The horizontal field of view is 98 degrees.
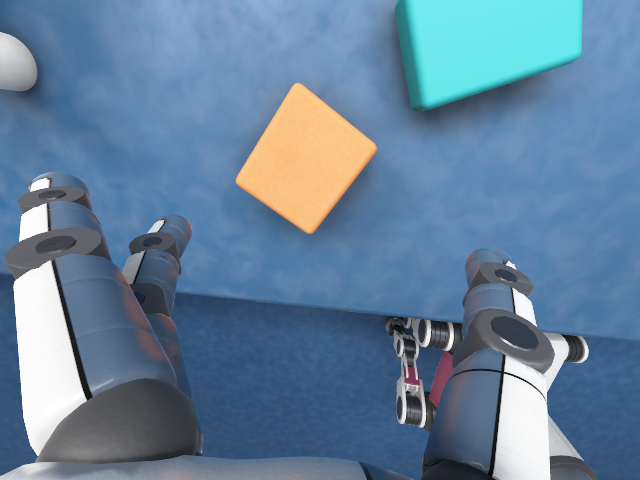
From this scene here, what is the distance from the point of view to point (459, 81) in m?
0.322

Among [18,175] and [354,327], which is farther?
[354,327]

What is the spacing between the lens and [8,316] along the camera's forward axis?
1.467 metres

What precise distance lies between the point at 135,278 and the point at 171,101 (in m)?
0.397

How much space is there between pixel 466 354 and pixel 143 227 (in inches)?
20.10

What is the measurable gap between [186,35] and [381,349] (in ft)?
4.841

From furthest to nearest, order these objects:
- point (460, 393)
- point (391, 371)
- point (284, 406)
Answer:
point (284, 406) > point (391, 371) > point (460, 393)

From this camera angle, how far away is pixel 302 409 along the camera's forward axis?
5.400 ft

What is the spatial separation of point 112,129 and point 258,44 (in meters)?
0.247

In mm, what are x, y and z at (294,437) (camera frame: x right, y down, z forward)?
(-159, 1230, 1736)

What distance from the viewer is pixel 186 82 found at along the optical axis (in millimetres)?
385

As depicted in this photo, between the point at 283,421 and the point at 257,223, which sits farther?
the point at 283,421

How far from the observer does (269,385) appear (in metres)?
1.585

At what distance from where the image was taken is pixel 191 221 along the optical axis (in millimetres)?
458

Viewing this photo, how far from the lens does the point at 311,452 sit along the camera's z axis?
1.783 metres

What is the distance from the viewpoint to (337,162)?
33.0cm

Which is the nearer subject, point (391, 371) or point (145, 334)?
point (145, 334)

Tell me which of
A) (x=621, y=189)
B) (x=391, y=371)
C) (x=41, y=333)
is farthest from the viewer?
(x=391, y=371)

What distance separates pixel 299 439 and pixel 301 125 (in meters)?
1.984

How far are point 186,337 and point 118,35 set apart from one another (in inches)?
56.41

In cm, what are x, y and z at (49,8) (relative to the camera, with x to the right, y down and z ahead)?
(-34.9, -29.8, 35.9)

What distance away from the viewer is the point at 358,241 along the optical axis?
46.1cm

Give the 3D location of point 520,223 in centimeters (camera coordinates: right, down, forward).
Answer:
(31.8, -2.6, 44.2)
